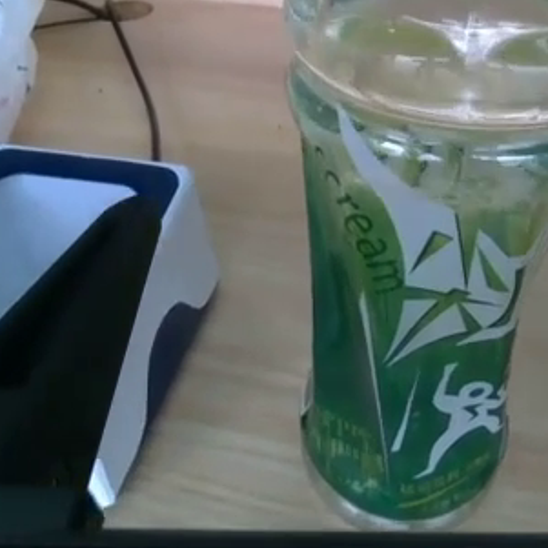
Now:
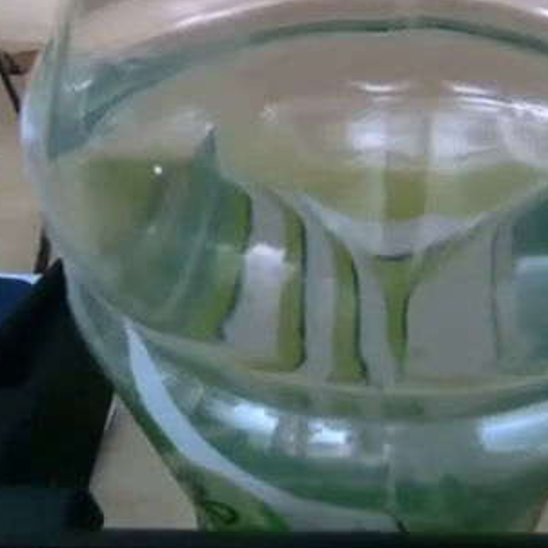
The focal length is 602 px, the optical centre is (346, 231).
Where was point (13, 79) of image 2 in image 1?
[121, 23]
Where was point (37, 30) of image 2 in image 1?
out of view
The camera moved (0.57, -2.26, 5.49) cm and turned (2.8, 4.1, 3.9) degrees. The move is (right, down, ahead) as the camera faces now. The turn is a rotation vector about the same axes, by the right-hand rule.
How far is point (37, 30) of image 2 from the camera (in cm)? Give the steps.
Match in image 1: out of view, so can't triangulate
Estimated depth ~ 50.0 cm
